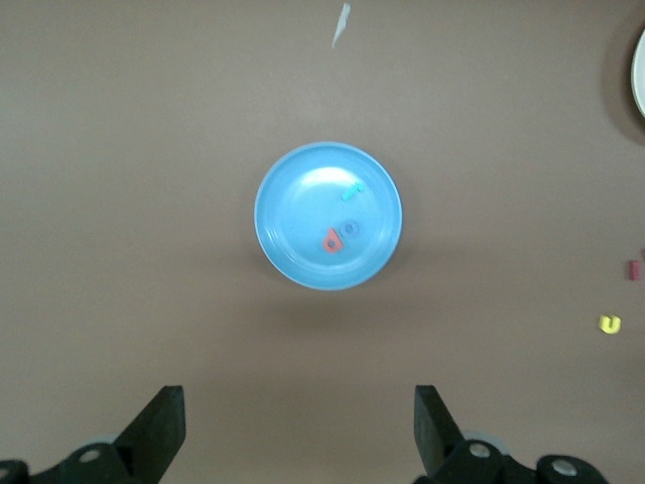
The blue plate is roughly 0.199 m across.
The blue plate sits 0.545 m from the camera.
